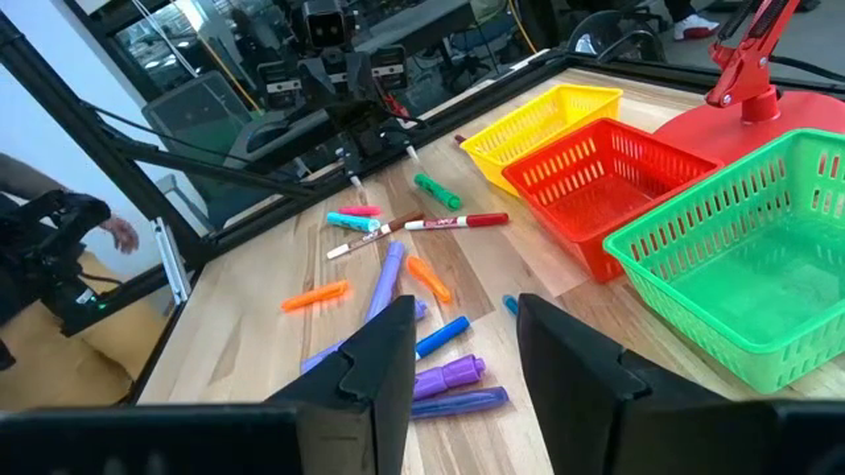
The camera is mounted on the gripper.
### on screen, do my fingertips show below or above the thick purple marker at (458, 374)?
above

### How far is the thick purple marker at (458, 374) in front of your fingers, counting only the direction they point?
about 14.6 cm

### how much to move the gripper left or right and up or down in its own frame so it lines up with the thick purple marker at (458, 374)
right: 0.8 cm; down: 13.7 cm

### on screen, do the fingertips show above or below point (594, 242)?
below

